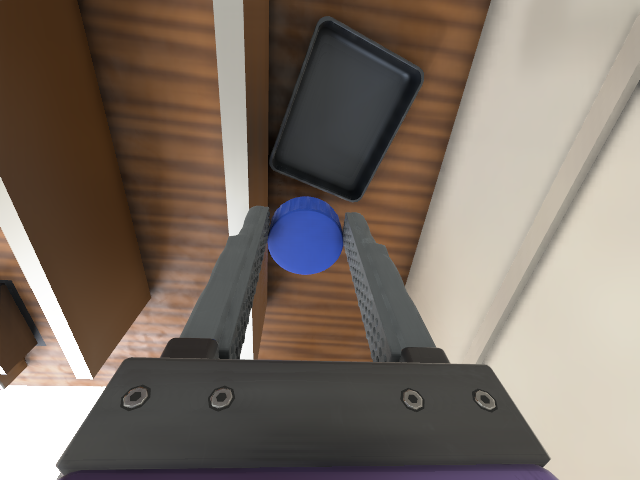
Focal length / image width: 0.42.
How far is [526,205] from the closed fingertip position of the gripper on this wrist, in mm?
152

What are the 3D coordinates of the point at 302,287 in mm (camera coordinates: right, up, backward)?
(-24, -65, -385)

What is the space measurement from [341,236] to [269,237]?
0.135 ft

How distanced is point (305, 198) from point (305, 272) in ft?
0.15

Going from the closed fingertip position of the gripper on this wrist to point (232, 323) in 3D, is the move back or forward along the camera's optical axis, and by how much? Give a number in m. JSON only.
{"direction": "back", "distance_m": 0.085}

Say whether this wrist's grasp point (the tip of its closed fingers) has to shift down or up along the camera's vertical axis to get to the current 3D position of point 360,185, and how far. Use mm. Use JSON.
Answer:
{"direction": "up", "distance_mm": 47}

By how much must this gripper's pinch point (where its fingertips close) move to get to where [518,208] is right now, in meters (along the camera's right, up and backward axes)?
(0.149, 0.012, -0.032)

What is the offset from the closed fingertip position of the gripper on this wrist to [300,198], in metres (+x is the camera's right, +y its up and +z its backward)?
(-0.004, 0.014, 0.001)

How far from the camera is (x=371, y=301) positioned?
0.10m

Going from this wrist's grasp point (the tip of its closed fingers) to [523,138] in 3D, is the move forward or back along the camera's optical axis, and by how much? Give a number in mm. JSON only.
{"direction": "forward", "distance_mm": 32}

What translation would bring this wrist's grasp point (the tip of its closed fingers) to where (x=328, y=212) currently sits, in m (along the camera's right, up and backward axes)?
(0.013, 0.005, 0.009)

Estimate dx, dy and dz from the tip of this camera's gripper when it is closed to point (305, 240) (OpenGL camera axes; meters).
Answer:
(0.000, -0.011, 0.006)

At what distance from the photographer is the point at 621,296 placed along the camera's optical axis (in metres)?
0.13

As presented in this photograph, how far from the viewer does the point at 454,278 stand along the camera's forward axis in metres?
0.27

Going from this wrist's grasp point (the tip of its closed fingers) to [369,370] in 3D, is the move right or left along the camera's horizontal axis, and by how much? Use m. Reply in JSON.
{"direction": "right", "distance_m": 0.019}

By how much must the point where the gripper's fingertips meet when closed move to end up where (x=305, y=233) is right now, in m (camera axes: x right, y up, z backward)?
(0.000, -0.007, 0.008)

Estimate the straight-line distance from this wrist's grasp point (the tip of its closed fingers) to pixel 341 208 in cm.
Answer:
16.9

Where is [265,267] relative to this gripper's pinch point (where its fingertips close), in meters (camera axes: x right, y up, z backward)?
(-0.058, -0.044, -0.172)

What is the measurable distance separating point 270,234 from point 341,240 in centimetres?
4.1

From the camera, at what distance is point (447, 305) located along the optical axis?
0.930 feet
